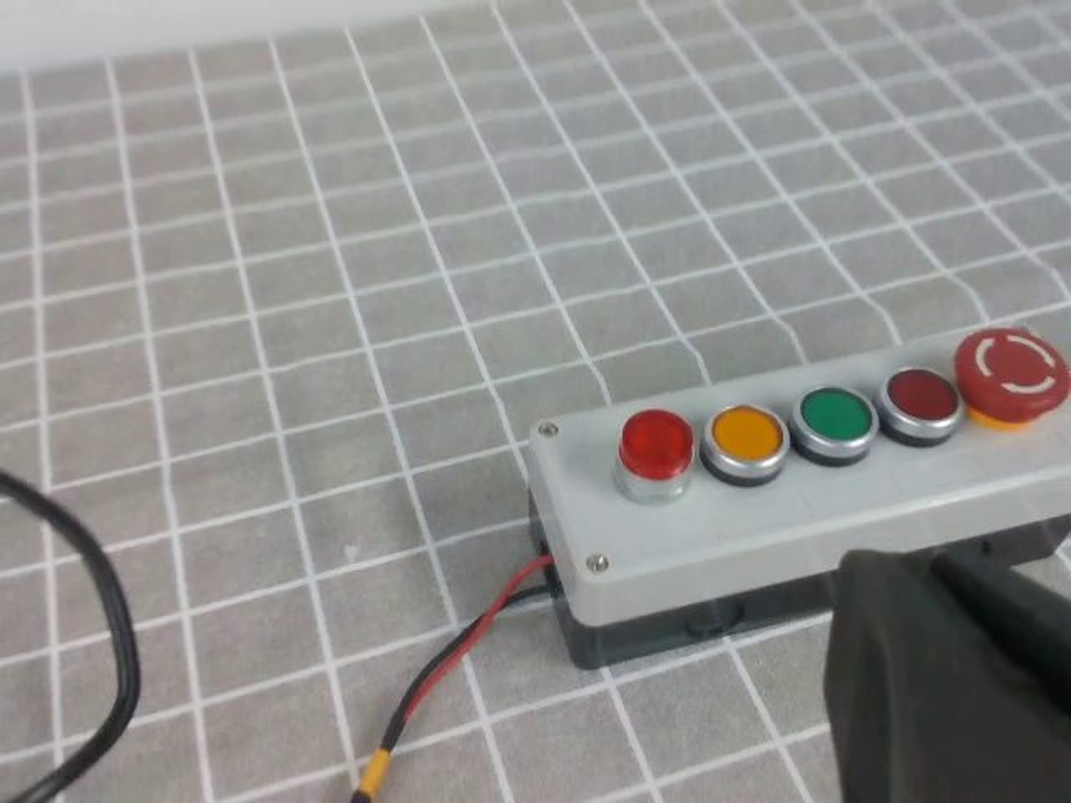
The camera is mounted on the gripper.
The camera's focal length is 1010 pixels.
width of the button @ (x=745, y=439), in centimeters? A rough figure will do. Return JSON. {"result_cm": 3}
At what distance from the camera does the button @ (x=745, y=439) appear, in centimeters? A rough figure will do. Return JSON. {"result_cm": 35}
